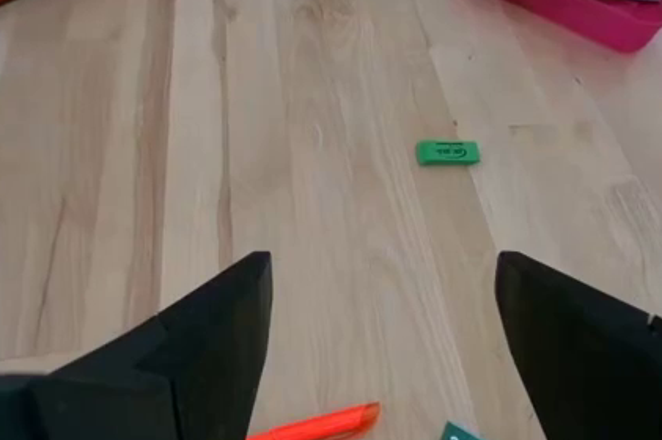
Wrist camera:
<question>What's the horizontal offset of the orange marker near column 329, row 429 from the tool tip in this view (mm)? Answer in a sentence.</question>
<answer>The lateral move that lines the hand up with the orange marker near column 329, row 429 is 13 mm left.</answer>
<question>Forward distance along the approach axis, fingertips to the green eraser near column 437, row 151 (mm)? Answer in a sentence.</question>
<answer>Counting only the direction the gripper points, the green eraser near column 437, row 151 is ahead of the jaw tips by 291 mm.</answer>
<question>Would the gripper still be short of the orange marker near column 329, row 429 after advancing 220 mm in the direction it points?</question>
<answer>No.</answer>
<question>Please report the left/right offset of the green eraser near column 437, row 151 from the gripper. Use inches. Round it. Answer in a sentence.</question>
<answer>The left/right displacement of the green eraser near column 437, row 151 relative to the tool tip is 3 in right.</answer>
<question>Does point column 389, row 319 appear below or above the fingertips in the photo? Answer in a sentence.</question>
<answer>Point column 389, row 319 appears below the fingertips in the photo.</answer>
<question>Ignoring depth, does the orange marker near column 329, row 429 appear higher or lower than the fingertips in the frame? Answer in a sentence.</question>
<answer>In the frame, the orange marker near column 329, row 429 appears lower than the fingertips.</answer>
